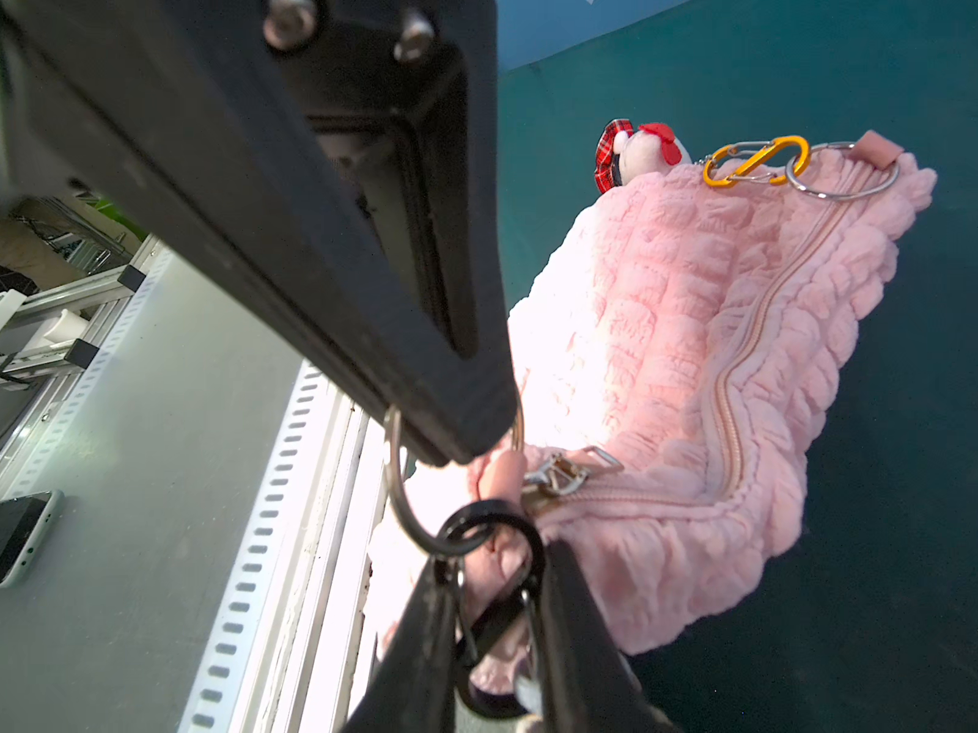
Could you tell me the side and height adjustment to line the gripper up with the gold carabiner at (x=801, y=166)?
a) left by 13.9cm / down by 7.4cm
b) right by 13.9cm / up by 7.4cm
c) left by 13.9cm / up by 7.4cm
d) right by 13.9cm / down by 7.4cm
b
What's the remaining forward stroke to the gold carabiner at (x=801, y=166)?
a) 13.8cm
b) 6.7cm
a
